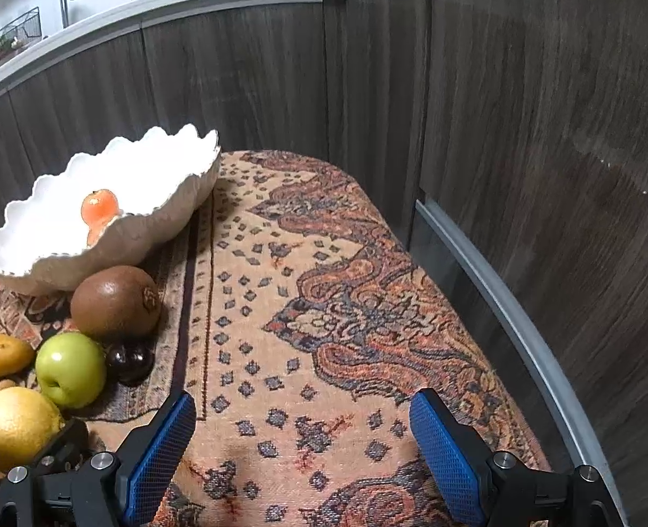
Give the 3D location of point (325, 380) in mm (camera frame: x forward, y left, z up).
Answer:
(171, -1, -63)

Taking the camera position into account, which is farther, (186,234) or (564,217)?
(186,234)

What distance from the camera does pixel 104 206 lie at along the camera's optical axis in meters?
0.291

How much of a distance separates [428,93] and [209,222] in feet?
1.030

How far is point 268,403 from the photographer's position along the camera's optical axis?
0.160 m

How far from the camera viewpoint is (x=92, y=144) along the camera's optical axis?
0.628m

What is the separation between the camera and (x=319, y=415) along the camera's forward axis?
154 mm

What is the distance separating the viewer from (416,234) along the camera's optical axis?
503 millimetres

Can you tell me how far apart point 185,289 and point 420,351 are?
0.565 feet

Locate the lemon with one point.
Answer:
[17,430]

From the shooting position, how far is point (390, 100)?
0.481 m

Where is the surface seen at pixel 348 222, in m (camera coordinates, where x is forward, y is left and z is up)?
(0.296, -0.022, 0.037)

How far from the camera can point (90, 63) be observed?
0.506 meters

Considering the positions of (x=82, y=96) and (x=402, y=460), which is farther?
(x=82, y=96)

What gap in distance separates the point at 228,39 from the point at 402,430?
76.0 cm

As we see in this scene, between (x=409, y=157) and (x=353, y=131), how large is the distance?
0.289 m

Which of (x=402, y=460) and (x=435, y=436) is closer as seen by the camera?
(x=435, y=436)

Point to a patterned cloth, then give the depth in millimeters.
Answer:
(351, 310), 210 millimeters

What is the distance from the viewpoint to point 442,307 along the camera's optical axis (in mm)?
210
